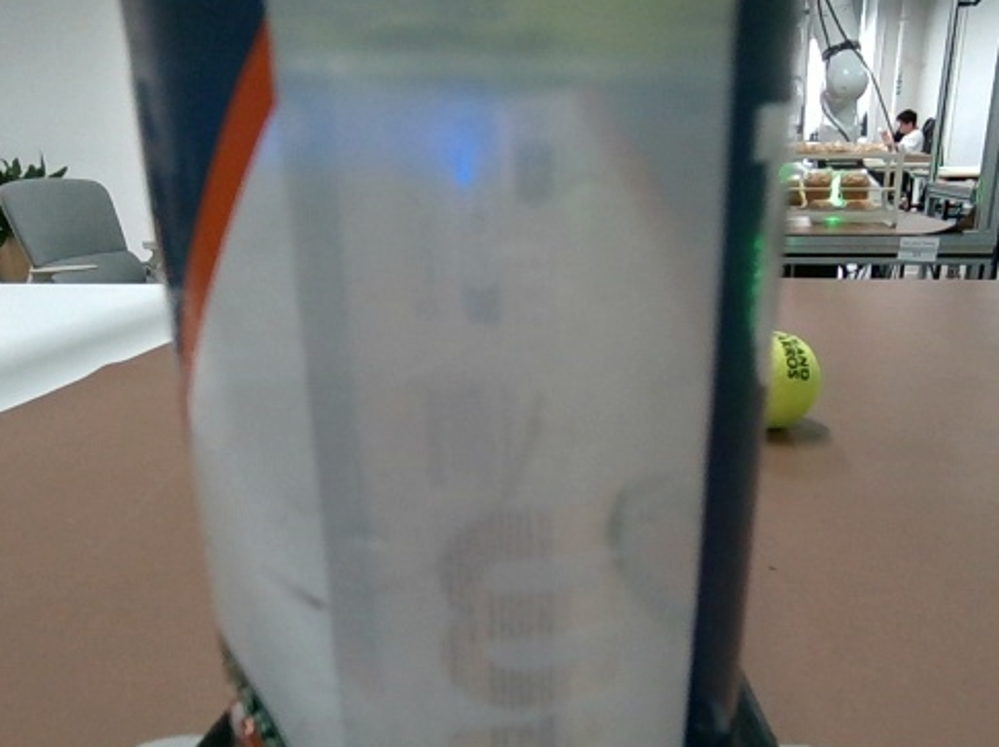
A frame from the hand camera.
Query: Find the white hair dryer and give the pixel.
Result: This photo doesn't show any white hair dryer.
Query: To aim straight at the can at pixel (x=478, y=408), how far up or down in the end effector's frame should the gripper travel? Reply in plain English.
Result: Around 7.0 cm up, I think.
